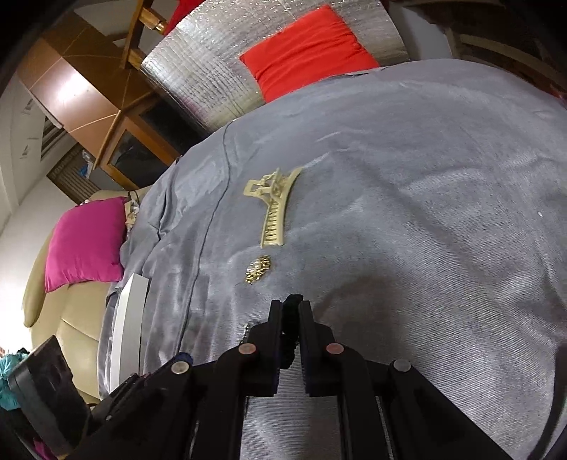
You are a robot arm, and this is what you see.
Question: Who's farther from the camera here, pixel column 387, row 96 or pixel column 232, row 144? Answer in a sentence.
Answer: Of pixel column 387, row 96 and pixel column 232, row 144, the one farther from the camera is pixel column 232, row 144.

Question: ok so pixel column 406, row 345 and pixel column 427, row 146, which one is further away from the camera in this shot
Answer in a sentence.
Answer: Comparing pixel column 427, row 146 and pixel column 406, row 345, the more distant object is pixel column 427, row 146.

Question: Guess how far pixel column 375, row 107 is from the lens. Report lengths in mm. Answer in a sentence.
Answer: Pixel column 375, row 107 lies at roughly 282 mm from the camera.

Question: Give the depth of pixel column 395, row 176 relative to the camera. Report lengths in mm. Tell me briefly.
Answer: Pixel column 395, row 176 is at a depth of 189 mm.

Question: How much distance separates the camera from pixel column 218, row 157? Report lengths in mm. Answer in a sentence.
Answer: Relative to the camera, pixel column 218, row 157 sits at a depth of 503 mm.

